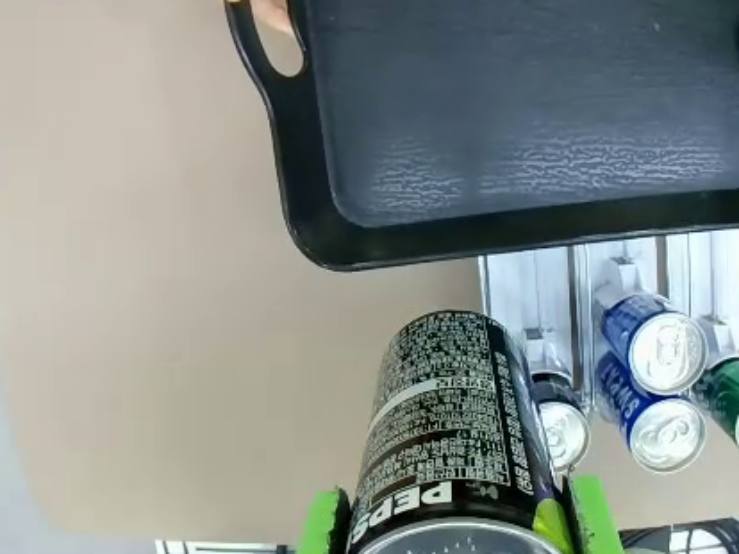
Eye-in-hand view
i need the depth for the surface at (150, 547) It's 164.8 cm away.
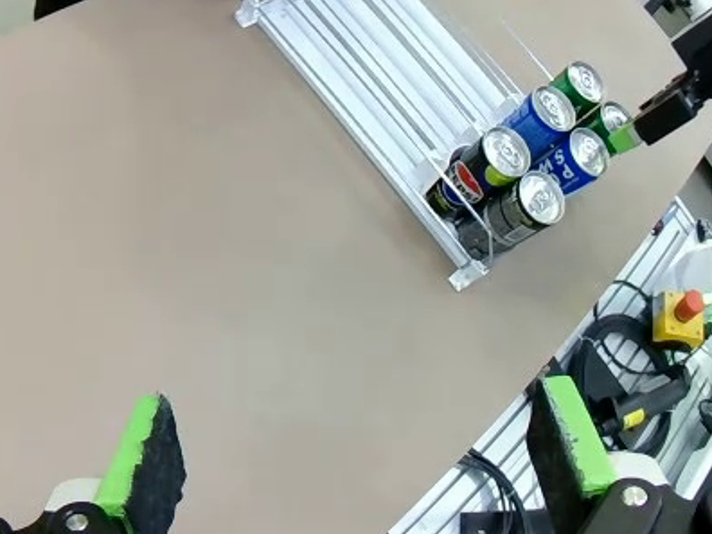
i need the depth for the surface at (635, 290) It's 97.1 cm away.
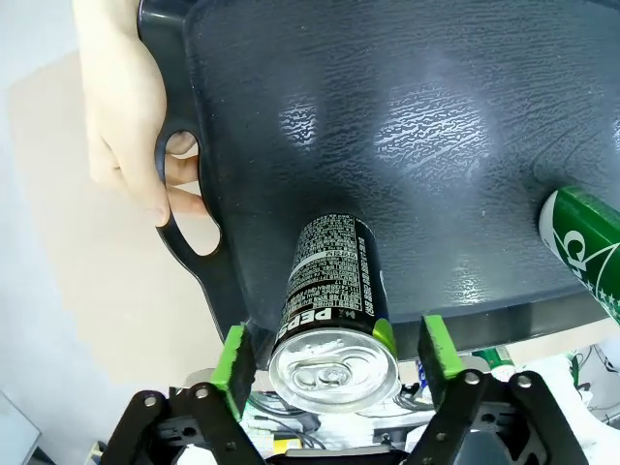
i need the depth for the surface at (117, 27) It's 14.7 cm away.
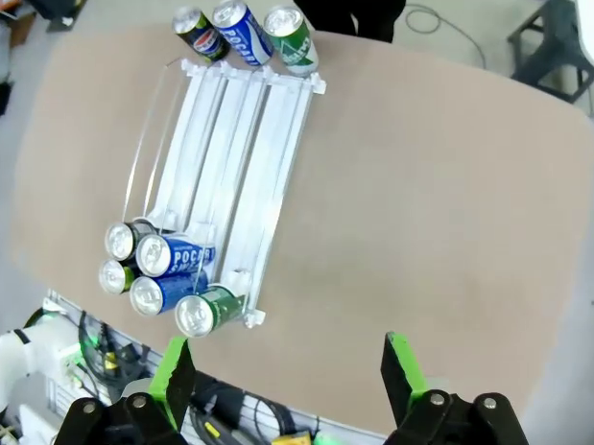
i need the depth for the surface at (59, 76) It's 64.6 cm away.
